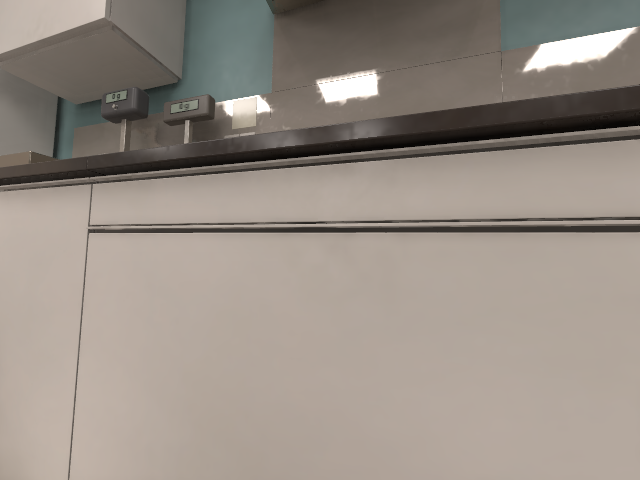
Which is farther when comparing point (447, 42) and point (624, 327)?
point (447, 42)

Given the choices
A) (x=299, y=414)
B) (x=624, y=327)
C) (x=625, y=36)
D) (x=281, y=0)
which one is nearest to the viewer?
(x=624, y=327)

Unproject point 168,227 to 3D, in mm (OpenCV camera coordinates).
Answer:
(-304, -25, 509)

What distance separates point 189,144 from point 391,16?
1038 mm

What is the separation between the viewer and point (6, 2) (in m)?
1.187

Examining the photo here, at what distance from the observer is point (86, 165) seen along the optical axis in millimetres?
565

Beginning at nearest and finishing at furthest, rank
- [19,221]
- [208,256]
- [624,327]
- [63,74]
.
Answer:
[624,327] < [208,256] < [19,221] < [63,74]

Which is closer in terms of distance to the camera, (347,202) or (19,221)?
(347,202)

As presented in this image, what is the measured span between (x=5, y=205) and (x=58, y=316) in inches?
14.67

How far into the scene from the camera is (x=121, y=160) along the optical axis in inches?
20.97

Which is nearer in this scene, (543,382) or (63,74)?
(543,382)

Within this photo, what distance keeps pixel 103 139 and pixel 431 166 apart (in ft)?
6.036

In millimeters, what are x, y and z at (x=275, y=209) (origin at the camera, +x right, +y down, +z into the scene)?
(-79, -54, 448)

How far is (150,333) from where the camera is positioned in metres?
0.512

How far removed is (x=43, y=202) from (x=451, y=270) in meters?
0.938

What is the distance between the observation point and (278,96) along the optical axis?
1141mm

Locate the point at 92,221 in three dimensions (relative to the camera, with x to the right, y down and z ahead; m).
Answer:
(-0.524, -0.043, 0.583)

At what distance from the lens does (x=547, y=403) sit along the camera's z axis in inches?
12.59

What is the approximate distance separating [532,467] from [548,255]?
0.269 m

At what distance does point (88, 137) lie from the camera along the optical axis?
1.497 meters

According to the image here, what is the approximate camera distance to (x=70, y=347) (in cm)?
57.7

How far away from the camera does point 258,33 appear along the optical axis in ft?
3.950

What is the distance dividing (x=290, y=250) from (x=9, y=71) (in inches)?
75.76
